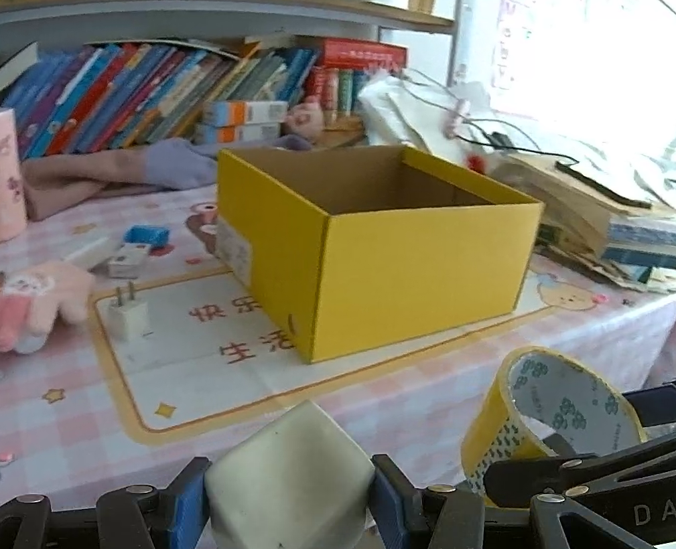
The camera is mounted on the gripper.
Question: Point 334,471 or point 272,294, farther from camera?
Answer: My answer is point 272,294.

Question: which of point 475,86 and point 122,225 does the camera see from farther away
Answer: I'd go with point 475,86.

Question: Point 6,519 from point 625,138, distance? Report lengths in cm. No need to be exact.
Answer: 246cm or so.

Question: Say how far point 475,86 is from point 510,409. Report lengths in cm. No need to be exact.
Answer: I'd say 93cm.

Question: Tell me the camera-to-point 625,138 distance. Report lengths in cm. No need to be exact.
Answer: Estimated at 197cm.

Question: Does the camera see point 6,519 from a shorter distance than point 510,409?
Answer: Yes

